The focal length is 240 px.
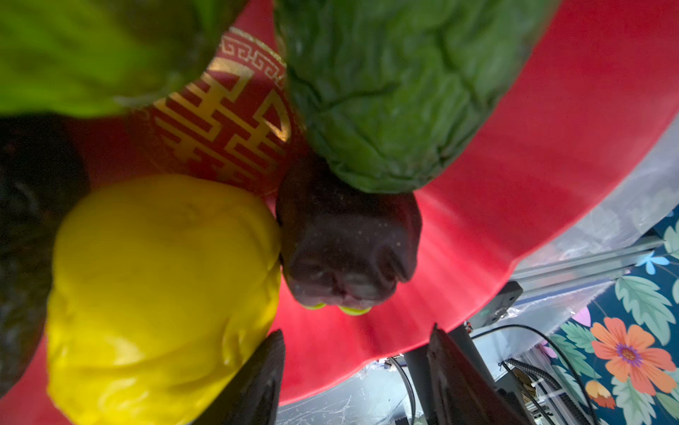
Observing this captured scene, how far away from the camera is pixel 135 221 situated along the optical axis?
2.53 inches

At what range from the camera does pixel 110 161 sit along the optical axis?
8.8 centimetres

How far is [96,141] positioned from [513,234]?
0.16 m

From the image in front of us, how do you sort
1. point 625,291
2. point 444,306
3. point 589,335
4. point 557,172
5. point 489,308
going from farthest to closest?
point 589,335 → point 625,291 → point 489,308 → point 444,306 → point 557,172

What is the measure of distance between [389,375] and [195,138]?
320mm

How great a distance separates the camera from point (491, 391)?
0.205 ft

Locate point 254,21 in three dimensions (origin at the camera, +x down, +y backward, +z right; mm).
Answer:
(-53, -71, -25)

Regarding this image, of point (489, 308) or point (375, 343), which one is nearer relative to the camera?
point (375, 343)

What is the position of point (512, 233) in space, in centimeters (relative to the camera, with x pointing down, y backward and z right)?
(0.8, -9.6, 7.3)

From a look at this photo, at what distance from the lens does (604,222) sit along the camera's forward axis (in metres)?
0.20

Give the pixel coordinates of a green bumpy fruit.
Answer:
[397, 92]

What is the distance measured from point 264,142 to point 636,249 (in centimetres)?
44.2

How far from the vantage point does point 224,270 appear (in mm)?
69

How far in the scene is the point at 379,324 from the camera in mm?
137

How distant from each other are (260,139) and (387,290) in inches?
2.73

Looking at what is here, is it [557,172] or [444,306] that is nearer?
[557,172]

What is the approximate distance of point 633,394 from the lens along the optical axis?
0.34m

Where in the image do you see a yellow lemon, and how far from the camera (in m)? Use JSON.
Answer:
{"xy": [157, 294], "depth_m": 0.061}

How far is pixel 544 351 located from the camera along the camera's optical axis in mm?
475

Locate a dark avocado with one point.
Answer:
(349, 250)
